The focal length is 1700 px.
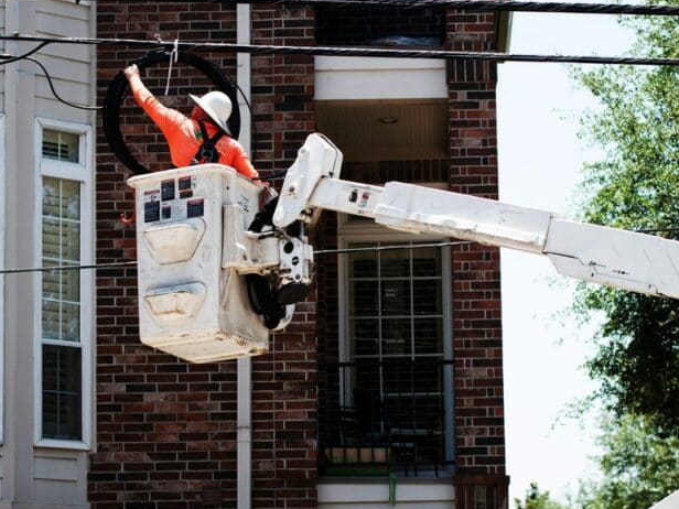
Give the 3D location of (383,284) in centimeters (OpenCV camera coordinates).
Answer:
(45, 31, 1742)

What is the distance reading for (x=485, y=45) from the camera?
592 inches

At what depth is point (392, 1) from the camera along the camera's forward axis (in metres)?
10.8

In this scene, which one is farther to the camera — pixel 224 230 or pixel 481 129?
pixel 481 129

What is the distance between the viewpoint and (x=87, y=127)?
1502 cm

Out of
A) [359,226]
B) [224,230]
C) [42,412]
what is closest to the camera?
[224,230]

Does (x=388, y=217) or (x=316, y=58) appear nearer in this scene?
(x=388, y=217)

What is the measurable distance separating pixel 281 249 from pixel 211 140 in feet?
3.20

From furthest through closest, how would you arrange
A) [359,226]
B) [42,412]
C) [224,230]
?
[359,226] > [42,412] > [224,230]

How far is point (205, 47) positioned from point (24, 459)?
466cm

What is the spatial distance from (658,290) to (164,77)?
22.0ft

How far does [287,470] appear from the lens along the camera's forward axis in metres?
14.5

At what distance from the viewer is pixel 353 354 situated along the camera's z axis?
56.7 feet

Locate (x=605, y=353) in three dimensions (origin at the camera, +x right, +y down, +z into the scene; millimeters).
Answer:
(3056, 1134, 19445)

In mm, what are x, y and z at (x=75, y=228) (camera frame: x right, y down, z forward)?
(-2285, -224, 14899)

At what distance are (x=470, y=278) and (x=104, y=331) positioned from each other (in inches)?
125

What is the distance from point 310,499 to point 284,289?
477 centimetres

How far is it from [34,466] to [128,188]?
2.53 meters

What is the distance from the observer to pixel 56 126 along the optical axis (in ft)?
48.7

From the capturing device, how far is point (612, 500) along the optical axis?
34556 millimetres

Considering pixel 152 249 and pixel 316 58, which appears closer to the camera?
pixel 152 249

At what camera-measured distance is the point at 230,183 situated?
10.0 meters

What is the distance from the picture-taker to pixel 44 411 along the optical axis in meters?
14.4
